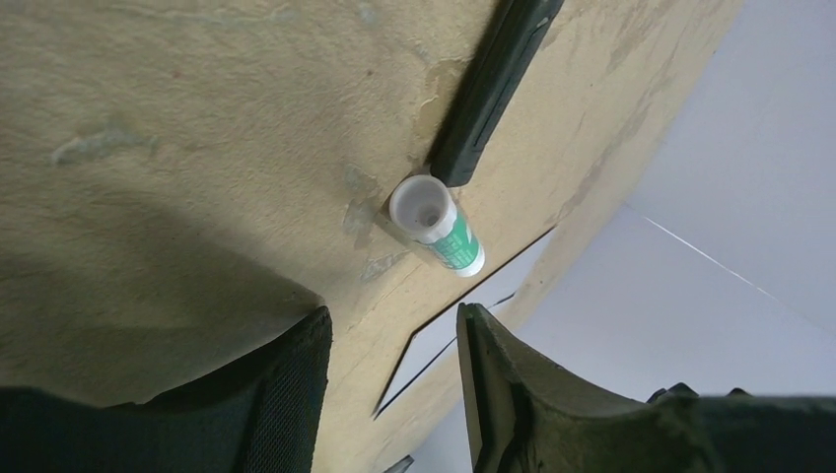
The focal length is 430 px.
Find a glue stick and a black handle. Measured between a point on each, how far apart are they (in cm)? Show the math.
Glue stick: at (428, 217), depth ≈ 13.2 cm
Black handle: at (518, 29), depth ≈ 11.2 cm
Gap across the image ≈ 5.4 cm
Depth gap = 13.2 - 11.2 = 2.0 cm
Straight-line distance = sqrt(gap across the image^2 + depth gap^2) = sqrt(5.4^2 + 2.0^2) = 5.8 cm
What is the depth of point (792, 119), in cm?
52.1
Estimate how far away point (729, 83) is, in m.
0.537
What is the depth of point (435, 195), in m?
0.132
